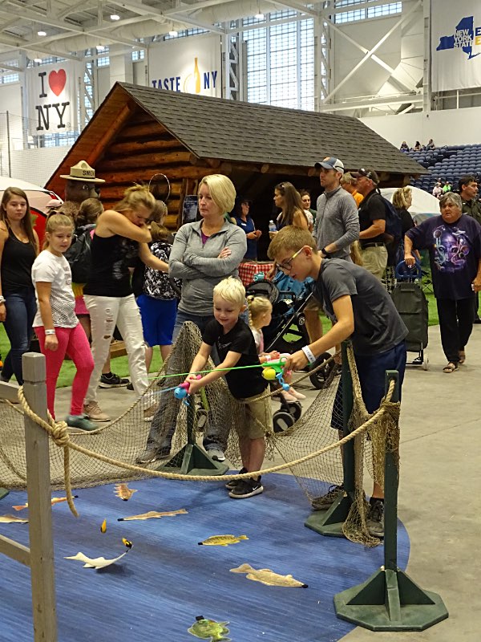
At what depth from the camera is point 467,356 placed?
8.75m

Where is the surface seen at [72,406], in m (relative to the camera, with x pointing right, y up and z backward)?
(-1.15, -0.58, -5.57)

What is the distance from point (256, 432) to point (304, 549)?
2.87 ft

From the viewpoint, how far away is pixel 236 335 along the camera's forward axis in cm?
426

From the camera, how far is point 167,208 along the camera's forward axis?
10.8m

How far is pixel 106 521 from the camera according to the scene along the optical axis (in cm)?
399

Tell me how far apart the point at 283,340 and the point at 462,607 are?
444 cm

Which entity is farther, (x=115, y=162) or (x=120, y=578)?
(x=115, y=162)

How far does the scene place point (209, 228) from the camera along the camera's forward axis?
495 cm

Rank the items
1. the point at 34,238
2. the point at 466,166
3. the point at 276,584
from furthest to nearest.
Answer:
the point at 466,166 > the point at 34,238 > the point at 276,584

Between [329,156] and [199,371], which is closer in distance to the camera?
[199,371]

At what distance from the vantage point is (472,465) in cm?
489

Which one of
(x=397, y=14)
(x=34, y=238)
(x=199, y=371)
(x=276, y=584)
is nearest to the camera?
(x=276, y=584)

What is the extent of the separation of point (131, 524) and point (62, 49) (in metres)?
33.9

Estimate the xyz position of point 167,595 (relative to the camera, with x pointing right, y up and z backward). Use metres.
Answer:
(-0.28, -1.07, -3.17)

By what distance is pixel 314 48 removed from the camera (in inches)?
1152

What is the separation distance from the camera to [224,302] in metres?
4.18

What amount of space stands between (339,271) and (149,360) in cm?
345

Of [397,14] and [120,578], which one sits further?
[397,14]

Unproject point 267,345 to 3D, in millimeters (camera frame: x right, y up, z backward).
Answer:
(235, -214, -7113)

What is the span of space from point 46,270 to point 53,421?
273cm

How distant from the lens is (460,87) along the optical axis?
26.0 metres

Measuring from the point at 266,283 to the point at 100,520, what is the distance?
3472 mm
